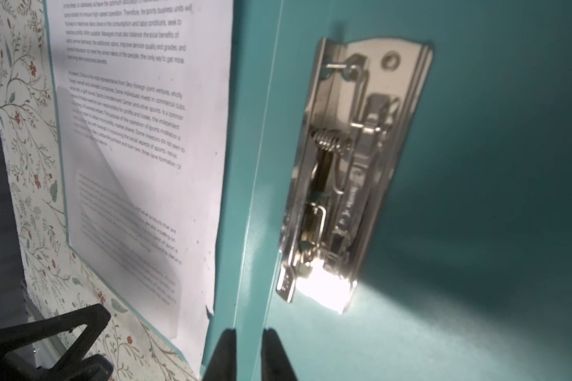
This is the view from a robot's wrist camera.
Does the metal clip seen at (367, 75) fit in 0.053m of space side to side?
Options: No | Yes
Yes
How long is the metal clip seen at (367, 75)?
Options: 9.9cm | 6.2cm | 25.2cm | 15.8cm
9.9cm
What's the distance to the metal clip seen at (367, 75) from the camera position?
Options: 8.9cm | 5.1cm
8.9cm
